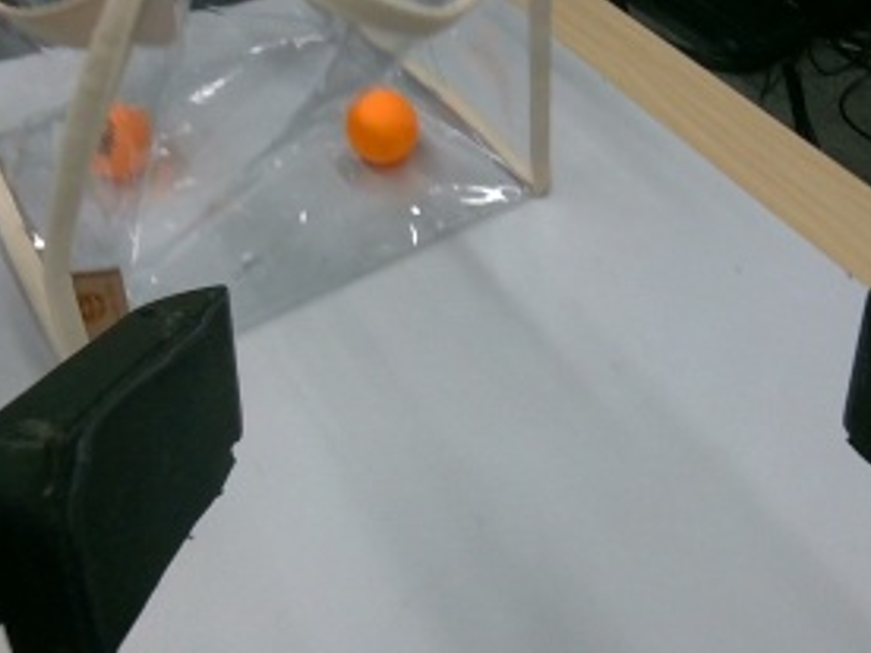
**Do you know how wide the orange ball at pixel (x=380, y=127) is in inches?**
1.5

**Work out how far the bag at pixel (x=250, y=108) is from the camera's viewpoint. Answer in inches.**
16.4

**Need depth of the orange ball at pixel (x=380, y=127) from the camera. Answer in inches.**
14.5

